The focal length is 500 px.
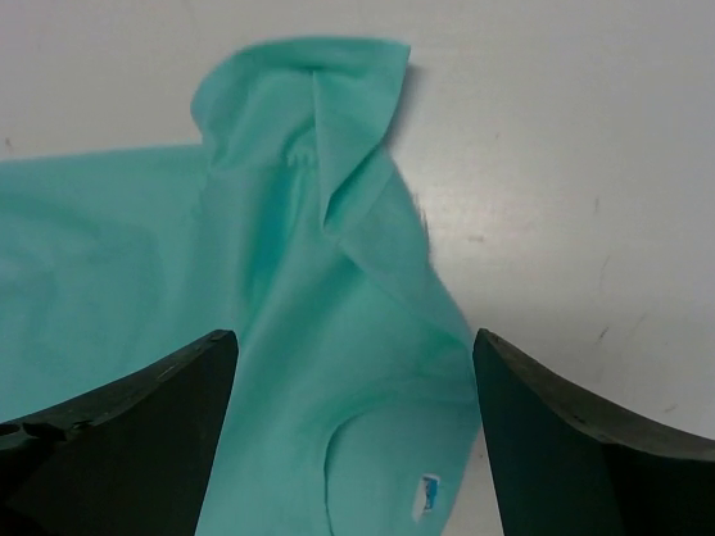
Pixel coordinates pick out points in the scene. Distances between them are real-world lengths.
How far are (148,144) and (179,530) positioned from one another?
0.312 metres

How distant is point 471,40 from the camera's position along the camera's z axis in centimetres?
31.7

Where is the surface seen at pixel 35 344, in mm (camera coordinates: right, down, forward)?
(-242, 58, 381)

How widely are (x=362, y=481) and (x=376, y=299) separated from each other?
0.405 feet

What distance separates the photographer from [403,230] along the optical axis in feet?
1.012

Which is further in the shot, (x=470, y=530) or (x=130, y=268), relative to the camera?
(x=130, y=268)

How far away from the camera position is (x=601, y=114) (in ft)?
0.992

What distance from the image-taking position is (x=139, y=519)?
9.0 centimetres

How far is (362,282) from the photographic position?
329 millimetres

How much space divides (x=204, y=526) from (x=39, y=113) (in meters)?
0.325

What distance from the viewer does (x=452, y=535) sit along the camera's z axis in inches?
12.62

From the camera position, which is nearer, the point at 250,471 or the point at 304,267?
the point at 304,267

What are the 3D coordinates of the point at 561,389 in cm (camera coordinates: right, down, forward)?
(4.1, 2.4, 9.7)

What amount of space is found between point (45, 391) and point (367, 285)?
26.0cm

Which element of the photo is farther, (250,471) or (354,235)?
(250,471)

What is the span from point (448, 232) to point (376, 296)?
6.2 cm

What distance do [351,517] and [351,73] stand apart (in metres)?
0.292

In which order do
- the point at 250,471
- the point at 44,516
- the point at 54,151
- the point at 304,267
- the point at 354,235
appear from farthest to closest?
the point at 54,151, the point at 250,471, the point at 304,267, the point at 354,235, the point at 44,516

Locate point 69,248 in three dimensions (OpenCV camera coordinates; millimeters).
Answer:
(-211, -14, 374)

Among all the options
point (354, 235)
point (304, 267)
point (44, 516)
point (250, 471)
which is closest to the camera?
point (44, 516)

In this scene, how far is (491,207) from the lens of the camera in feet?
1.034

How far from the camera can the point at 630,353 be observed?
11.77 inches

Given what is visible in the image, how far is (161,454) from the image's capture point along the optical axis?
0.322 ft
